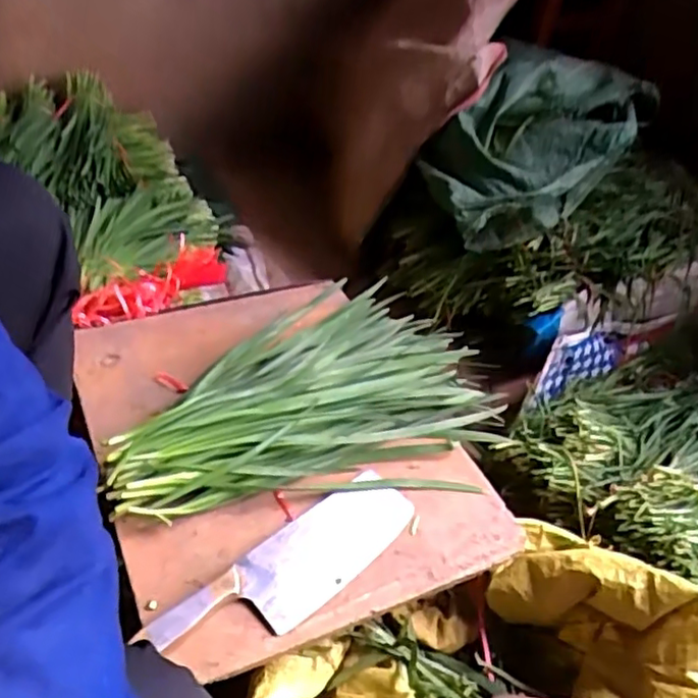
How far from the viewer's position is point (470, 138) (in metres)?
1.11

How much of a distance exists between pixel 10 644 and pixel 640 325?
3.922ft

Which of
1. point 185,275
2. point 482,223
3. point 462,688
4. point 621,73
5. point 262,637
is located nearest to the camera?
point 262,637

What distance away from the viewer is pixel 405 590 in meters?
0.56

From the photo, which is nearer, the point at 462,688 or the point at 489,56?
the point at 462,688

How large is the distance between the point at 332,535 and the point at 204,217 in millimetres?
785

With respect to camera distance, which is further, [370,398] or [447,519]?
[370,398]

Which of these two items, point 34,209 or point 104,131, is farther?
point 104,131

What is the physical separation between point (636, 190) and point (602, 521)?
0.68 m

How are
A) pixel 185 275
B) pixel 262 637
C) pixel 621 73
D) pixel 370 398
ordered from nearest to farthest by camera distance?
1. pixel 262 637
2. pixel 370 398
3. pixel 185 275
4. pixel 621 73

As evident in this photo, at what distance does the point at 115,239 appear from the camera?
100.1 centimetres

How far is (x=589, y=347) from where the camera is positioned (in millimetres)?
1091

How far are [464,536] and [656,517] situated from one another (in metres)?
0.34

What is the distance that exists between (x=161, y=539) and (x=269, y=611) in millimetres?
119

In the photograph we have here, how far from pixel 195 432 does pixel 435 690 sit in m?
0.31

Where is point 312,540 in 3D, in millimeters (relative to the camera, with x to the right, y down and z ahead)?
(-33, 169, 579)

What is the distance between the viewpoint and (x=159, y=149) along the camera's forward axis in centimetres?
136.1

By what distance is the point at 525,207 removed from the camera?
1062 millimetres

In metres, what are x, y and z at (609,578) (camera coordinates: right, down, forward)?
(0.221, 0.194, 0.560)

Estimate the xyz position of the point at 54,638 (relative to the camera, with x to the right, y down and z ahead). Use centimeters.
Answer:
(-10.3, 10.1, 22.6)

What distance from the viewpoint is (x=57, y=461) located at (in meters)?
0.25

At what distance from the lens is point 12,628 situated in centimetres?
21.5

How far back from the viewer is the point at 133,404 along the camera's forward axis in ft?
2.31
